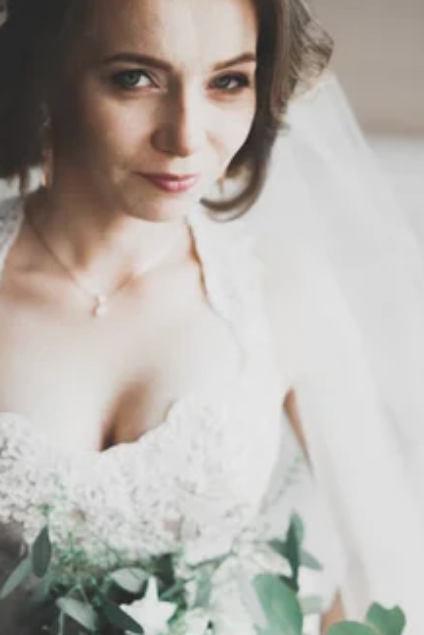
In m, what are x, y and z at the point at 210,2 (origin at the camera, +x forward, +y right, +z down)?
(0.75, 0.00, -0.21)

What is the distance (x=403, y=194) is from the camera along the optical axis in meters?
1.86

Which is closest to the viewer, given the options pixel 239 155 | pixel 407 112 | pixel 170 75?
pixel 170 75

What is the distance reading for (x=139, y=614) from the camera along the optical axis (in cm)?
72

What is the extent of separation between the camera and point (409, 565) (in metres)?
0.95

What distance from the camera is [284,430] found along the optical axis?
111 centimetres

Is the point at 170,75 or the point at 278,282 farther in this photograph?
the point at 278,282

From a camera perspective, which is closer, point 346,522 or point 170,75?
point 170,75

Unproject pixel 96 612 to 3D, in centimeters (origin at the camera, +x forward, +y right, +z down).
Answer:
(77, -9, 22)

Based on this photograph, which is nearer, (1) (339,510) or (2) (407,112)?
(1) (339,510)

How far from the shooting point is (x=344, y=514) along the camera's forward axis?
0.97 meters

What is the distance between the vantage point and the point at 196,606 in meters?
0.77

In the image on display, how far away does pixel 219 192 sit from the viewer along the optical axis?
981 mm

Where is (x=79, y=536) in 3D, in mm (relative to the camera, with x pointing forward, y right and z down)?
(849, -108, 178)

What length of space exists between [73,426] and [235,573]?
0.18 m

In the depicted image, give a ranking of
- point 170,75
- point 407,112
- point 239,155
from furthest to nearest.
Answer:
1. point 407,112
2. point 239,155
3. point 170,75

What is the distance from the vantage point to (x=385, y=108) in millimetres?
2048

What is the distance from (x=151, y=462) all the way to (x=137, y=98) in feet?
0.93

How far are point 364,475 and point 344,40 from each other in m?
1.24

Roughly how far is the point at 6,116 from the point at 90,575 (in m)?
0.38

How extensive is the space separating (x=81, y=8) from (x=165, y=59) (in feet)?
0.25

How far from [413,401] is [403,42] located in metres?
1.20

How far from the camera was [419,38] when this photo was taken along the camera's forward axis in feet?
6.63
